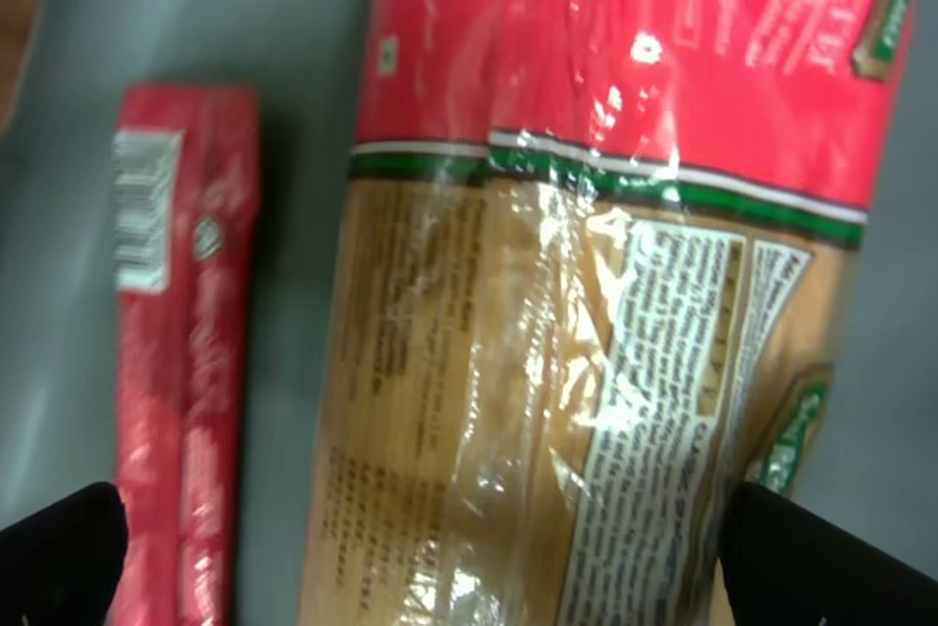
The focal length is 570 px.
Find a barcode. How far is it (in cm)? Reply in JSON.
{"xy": [146, 150], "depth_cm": 10.9}
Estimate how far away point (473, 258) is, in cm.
7.0
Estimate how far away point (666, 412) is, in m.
0.072
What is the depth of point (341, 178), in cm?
11.4
